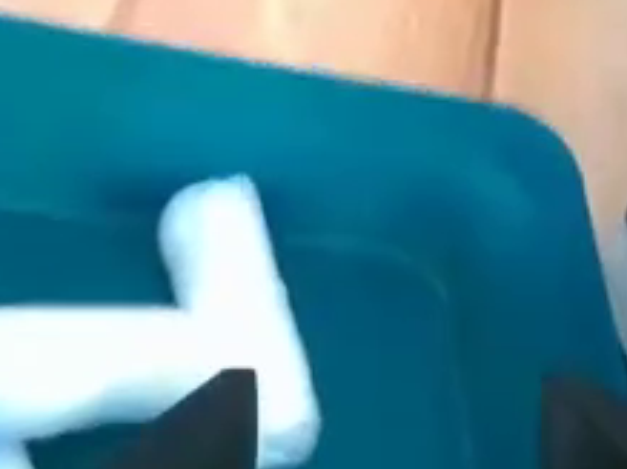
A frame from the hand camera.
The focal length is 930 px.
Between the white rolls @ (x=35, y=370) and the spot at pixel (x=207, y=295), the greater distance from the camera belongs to the spot at pixel (x=207, y=295).
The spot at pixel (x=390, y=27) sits 35.4 centimetres from the camera.
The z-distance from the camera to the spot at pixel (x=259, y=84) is 23.9 centimetres.
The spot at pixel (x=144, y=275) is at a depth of 26.1 centimetres.
